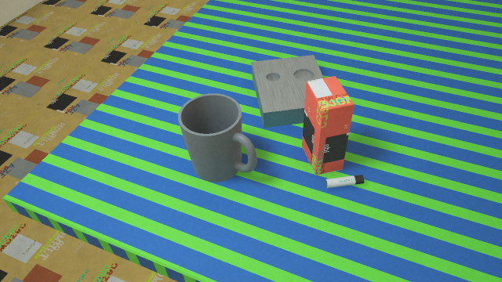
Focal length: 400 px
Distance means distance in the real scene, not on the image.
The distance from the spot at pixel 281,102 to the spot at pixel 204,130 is 4.5 inches.
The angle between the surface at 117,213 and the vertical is 90°.
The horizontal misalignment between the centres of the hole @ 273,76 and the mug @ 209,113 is 6.3 inches.
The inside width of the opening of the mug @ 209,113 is 2.5 inches.
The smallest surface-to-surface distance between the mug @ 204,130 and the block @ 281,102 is 2.1 inches.
